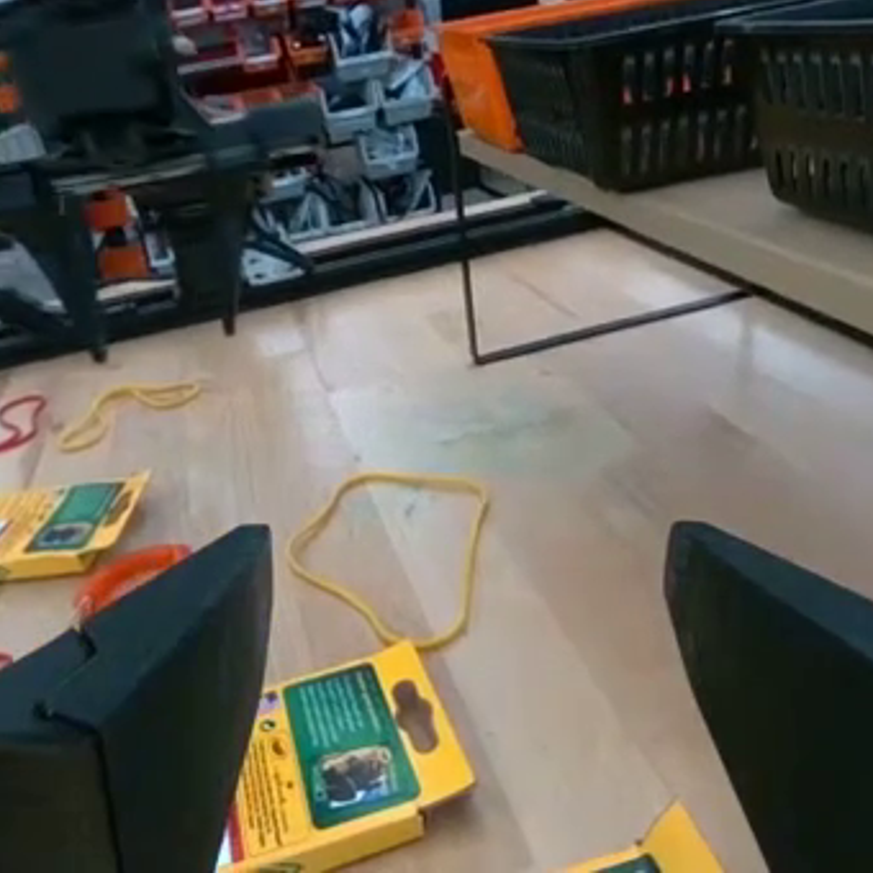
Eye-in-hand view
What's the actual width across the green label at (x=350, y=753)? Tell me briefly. Roughly 3.4 centimetres.
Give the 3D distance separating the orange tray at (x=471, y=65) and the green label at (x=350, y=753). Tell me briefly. It's about 31.1 centimetres.
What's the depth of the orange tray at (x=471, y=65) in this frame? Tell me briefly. Maybe 40.1 centimetres.
